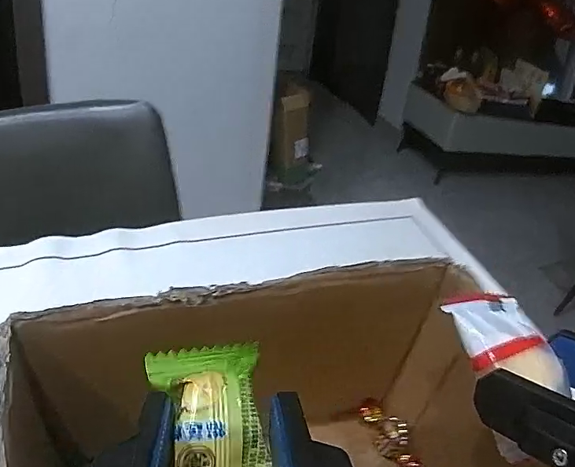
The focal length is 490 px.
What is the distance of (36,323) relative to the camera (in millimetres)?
180

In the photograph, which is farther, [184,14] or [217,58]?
[217,58]

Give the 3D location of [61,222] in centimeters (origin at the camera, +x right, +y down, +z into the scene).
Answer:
(-24.4, -1.5, 48.6)

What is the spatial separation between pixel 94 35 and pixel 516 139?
81.71 inches

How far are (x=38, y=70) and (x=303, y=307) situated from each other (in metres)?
1.074

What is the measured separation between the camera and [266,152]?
140.9 cm

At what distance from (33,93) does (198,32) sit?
435 millimetres

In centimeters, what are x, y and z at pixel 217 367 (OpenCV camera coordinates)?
(-1.7, 3.3, 11.6)

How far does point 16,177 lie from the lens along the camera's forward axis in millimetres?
461

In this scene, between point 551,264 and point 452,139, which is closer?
point 551,264

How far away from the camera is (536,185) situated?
2535 millimetres

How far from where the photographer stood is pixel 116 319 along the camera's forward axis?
196mm

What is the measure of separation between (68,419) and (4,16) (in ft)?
3.675

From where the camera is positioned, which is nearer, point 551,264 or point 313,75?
point 551,264

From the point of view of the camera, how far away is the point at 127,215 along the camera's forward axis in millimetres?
513

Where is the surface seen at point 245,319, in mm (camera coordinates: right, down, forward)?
(-20, 40, 224)

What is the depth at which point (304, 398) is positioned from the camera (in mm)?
289

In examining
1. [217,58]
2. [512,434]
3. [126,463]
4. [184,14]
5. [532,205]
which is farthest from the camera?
[532,205]

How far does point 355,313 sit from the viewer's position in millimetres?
251

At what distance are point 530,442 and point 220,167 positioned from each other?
1319mm

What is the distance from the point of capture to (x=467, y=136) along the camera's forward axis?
2164 mm

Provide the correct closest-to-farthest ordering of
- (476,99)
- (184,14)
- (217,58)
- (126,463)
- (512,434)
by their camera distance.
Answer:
(126,463), (512,434), (184,14), (217,58), (476,99)

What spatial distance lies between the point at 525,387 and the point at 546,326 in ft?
5.620
